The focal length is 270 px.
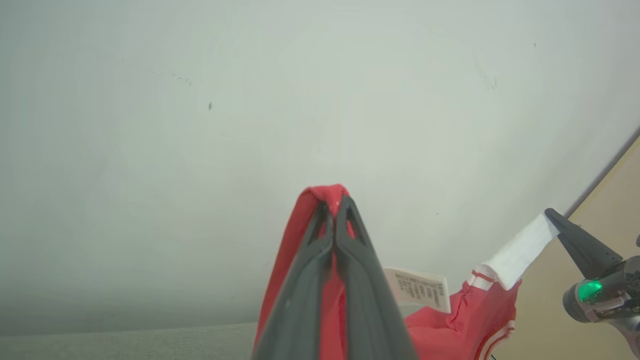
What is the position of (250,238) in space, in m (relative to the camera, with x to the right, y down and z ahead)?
(-0.112, 0.095, 0.424)

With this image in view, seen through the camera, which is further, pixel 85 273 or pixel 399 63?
pixel 399 63

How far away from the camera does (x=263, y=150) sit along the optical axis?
37.5 centimetres

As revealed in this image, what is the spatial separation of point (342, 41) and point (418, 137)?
23.6 centimetres

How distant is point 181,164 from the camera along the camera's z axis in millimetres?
334

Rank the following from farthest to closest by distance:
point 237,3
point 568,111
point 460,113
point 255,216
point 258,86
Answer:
1. point 568,111
2. point 460,113
3. point 255,216
4. point 258,86
5. point 237,3

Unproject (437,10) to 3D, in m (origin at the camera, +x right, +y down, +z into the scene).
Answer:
(0.182, -0.263, 0.407)

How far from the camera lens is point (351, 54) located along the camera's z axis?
14.83 inches

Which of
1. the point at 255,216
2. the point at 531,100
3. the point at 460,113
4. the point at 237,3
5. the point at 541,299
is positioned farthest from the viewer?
the point at 541,299

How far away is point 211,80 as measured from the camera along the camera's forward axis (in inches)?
12.35

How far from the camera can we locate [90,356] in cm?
27.6

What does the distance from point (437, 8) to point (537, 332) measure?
3.859 feet

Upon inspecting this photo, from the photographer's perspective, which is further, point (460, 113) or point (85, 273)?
point (460, 113)

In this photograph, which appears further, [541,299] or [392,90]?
[541,299]

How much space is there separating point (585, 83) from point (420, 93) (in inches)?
23.73

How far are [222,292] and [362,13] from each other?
1.576 feet

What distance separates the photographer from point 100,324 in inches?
14.38

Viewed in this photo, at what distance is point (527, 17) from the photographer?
0.49 m

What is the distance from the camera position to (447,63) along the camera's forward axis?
456mm

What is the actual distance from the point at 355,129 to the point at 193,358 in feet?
1.30

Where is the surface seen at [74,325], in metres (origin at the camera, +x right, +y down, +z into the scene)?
(-0.342, 0.202, 0.348)

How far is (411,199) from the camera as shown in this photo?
1.871ft

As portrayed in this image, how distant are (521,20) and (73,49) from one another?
0.68 m
